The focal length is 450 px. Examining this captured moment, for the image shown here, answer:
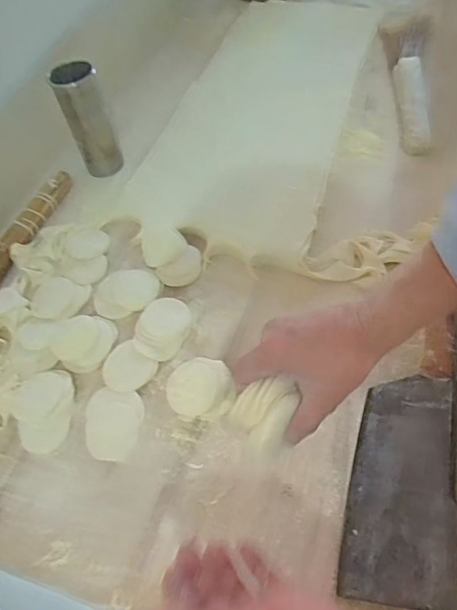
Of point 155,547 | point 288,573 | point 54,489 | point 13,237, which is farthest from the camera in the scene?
point 13,237

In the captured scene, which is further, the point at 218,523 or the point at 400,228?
the point at 400,228

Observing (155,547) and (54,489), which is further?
(54,489)

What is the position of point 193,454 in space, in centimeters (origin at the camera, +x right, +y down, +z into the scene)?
(-3.5, 15.1, 45.2)

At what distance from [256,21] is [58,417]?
2.917 feet

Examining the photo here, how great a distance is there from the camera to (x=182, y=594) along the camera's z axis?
284 millimetres

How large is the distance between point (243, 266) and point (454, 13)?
793 mm

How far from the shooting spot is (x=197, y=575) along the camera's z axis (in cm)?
30.5

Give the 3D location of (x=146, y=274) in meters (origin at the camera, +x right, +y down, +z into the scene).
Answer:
(-0.108, -0.041, 0.587)

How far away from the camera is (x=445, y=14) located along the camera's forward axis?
935mm

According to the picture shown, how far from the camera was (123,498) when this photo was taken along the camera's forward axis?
436 mm

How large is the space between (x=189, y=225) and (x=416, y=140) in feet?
1.219

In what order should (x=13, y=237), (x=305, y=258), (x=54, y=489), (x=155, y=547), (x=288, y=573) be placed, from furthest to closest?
(x=13, y=237)
(x=305, y=258)
(x=54, y=489)
(x=155, y=547)
(x=288, y=573)

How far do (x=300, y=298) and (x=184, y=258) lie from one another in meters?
0.162

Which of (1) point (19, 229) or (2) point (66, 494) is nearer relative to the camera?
(2) point (66, 494)

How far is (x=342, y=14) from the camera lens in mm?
960

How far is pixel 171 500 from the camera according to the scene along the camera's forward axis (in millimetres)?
429

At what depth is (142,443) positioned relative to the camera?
465mm

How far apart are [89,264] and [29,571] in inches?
14.20

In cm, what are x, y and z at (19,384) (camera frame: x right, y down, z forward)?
(-23.9, 9.1, 50.8)

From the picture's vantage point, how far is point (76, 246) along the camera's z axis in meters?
0.625

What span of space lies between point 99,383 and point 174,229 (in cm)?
23.3

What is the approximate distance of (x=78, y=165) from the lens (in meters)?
0.743
